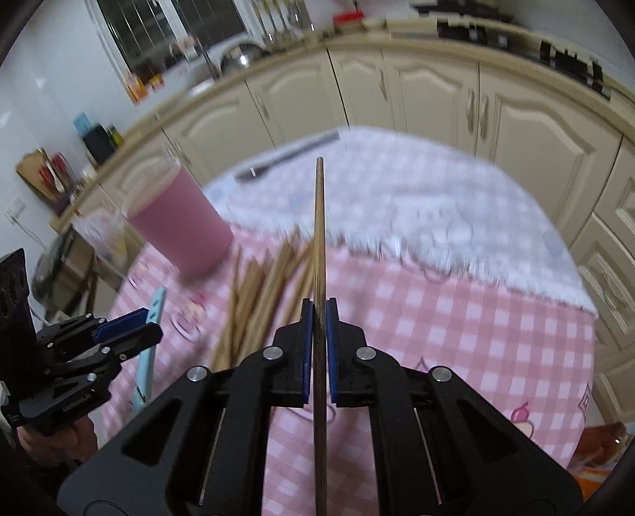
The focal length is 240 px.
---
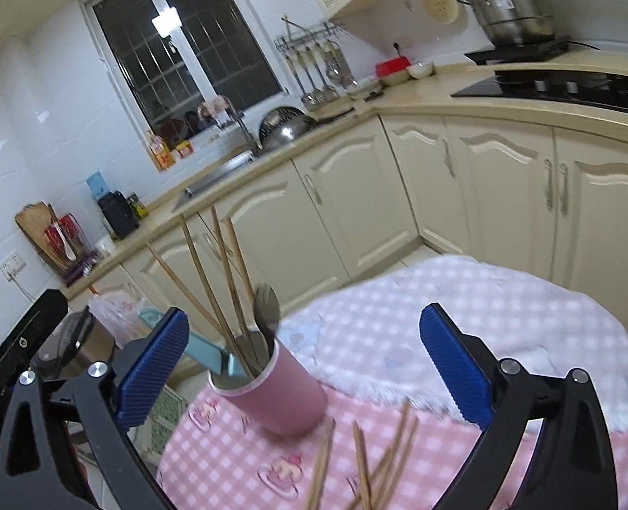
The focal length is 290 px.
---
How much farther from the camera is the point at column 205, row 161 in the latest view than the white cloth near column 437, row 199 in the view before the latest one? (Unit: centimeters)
131.8
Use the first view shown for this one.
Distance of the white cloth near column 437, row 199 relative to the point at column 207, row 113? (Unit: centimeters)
107.2
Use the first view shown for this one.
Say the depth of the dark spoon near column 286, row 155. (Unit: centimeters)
35.5
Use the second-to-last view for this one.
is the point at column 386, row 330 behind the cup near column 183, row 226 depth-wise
No
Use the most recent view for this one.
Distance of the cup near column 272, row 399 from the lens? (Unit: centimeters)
23.8
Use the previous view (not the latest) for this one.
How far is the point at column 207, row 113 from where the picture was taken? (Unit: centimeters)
90.3
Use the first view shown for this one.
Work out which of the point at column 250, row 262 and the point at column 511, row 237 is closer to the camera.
point at column 511, row 237
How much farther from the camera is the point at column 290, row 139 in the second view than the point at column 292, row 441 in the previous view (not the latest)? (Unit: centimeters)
107.1
